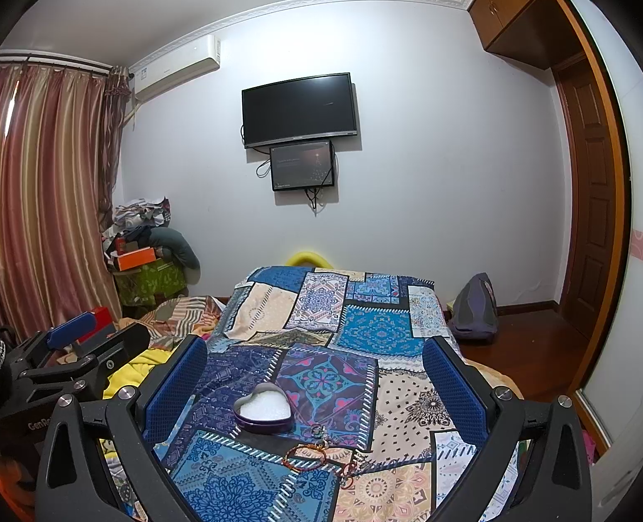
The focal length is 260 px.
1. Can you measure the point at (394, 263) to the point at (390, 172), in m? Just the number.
0.596
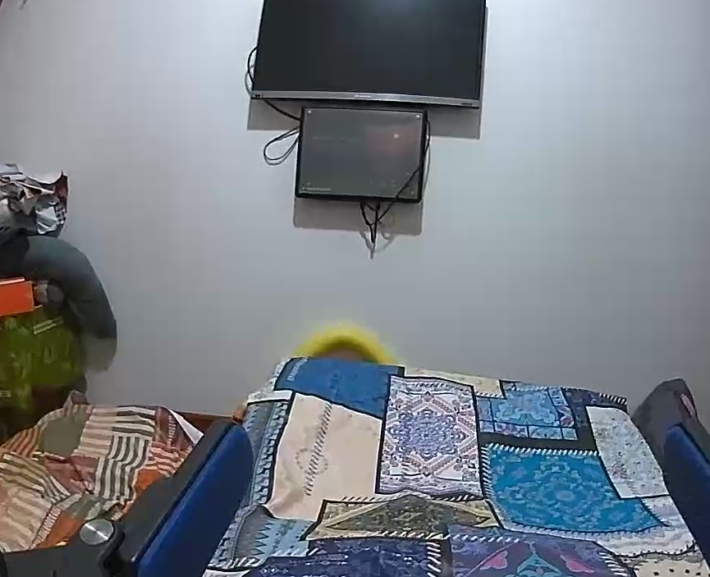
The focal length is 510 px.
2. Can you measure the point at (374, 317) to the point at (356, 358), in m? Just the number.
0.156
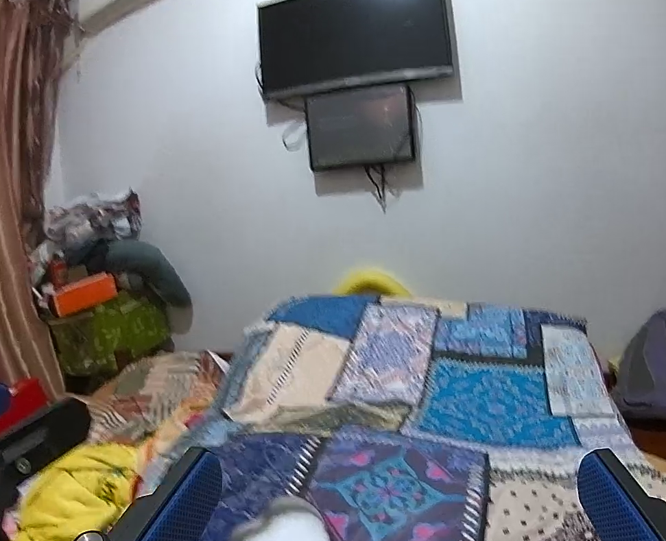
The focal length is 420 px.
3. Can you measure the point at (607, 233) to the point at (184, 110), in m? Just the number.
1.870
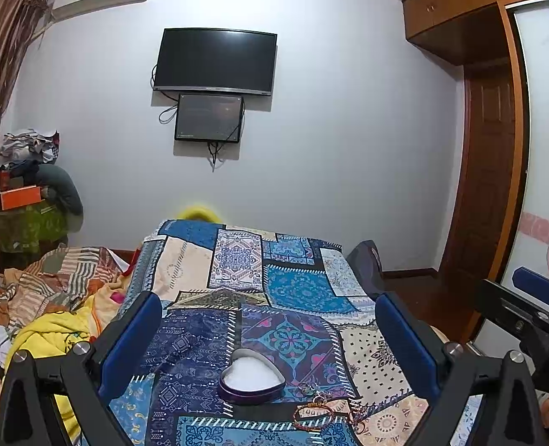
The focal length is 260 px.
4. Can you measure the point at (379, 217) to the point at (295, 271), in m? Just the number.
1.262
